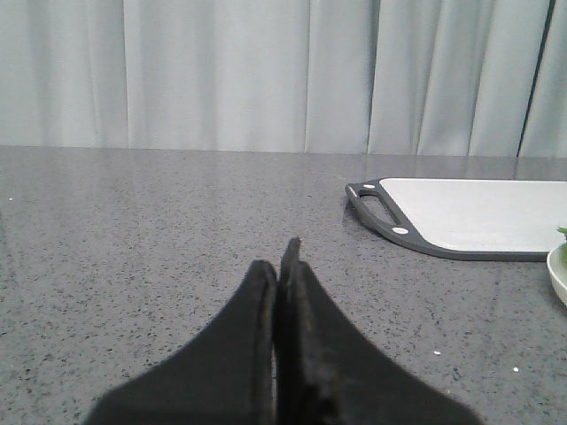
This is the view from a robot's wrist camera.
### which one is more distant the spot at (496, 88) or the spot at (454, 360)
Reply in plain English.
Given the spot at (496, 88) and the spot at (454, 360), the farther one from the lens is the spot at (496, 88).

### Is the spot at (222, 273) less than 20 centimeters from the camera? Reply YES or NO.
NO

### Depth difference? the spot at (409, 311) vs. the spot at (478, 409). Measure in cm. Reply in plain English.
The depth gap between the spot at (478, 409) and the farther spot at (409, 311) is 8.3 centimeters.

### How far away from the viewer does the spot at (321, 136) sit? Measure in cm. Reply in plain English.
The camera sees the spot at (321, 136) at a depth of 78.5 centimeters.

